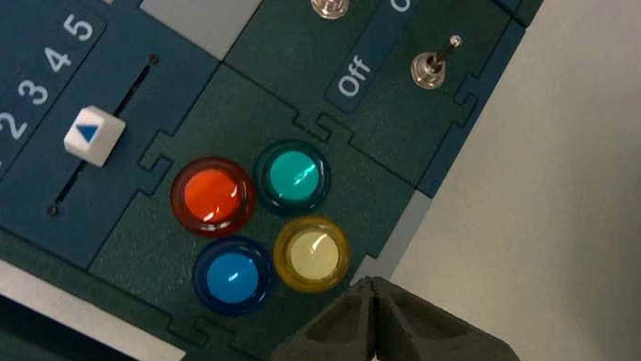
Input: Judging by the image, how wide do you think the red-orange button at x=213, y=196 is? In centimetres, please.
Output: 3.3 cm
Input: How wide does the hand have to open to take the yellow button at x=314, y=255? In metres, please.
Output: 0.032 m
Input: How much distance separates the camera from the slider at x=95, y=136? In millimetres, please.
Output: 141 mm
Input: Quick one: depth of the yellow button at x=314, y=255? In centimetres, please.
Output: 16.7 cm
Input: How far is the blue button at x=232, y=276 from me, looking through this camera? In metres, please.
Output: 0.159 m
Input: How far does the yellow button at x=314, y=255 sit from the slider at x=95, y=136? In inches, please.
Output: 3.6 in
